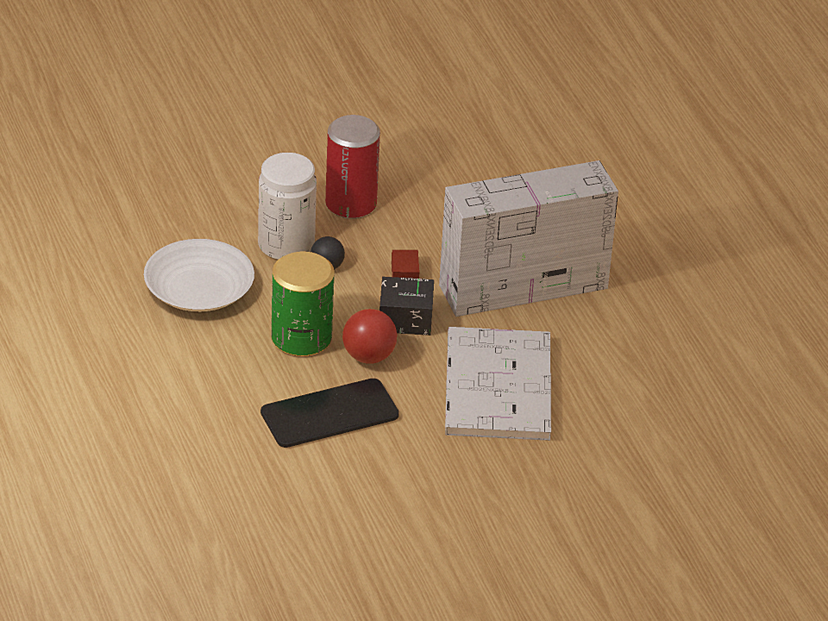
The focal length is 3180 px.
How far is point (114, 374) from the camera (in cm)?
380.7
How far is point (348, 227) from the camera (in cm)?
404.0
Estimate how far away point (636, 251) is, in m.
4.03
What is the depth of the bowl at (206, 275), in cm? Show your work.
Actual size ≈ 13.5 cm
Edge pixels: (144, 275), (254, 275)
Size in the image = 254 - 144 = 110 px
Depth = focal length × actual size / size in the image = 3180 × 13.5 / 110 = 390.3 cm
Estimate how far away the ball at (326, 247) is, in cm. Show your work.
Actual size ≈ 4.0 cm
Edge pixels: (316, 240), (342, 259)
Size in the image = √((342 - 316)² + (259 - 240)²) = 32 px
Depth = focal length × actual size / size in the image = 3180 × 4.0 / 32 = 397.5 cm
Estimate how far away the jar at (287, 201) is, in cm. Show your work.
Actual size ≈ 12.7 cm
Edge pixels: (286, 254), (288, 153)
Size in the image = √((288 - 286)² + (254 - 153)²) = 101 px
Depth = focal length × actual size / size in the image = 3180 × 12.7 / 101 = 399.9 cm
